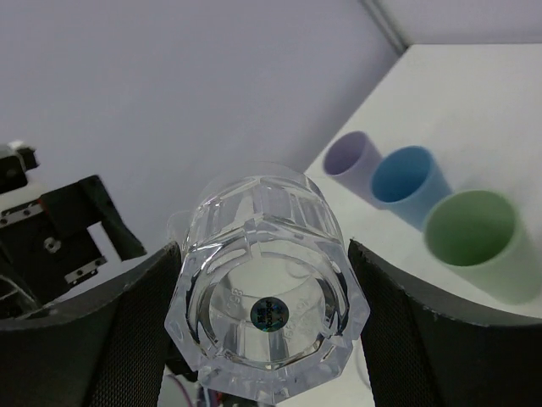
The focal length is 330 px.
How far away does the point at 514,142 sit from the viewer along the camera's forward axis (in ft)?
1.51

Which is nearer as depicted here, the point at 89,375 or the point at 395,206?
the point at 89,375

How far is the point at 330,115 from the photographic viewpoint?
0.84 m

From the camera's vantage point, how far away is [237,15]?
2.210 ft

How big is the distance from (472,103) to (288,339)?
586 millimetres

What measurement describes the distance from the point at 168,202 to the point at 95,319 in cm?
74.7

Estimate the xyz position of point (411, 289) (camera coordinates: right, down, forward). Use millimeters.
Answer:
(39, 23, 91)

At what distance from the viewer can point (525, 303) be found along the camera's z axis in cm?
35.6

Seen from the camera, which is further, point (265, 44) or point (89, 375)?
point (265, 44)

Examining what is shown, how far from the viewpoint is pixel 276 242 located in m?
0.11

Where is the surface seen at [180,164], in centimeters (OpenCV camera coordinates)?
(-20.4, -9.3, 76.3)

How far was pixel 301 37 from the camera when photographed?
0.73 m

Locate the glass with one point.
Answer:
(264, 297)

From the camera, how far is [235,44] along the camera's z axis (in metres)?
0.70

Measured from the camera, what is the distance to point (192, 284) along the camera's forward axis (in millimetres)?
113

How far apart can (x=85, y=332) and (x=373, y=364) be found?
0.09 metres

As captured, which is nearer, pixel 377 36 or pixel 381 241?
pixel 381 241

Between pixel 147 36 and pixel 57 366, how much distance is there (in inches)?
27.85
